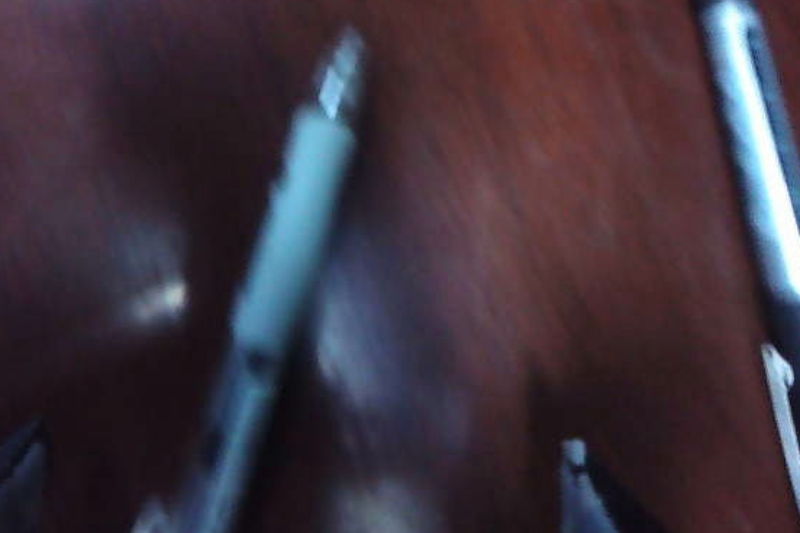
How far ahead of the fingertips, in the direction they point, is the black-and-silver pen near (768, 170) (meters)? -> about 0.048 m
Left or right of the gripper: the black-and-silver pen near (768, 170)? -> right
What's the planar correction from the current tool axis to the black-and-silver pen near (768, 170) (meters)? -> 0.085 m to the right and 0.022 m up
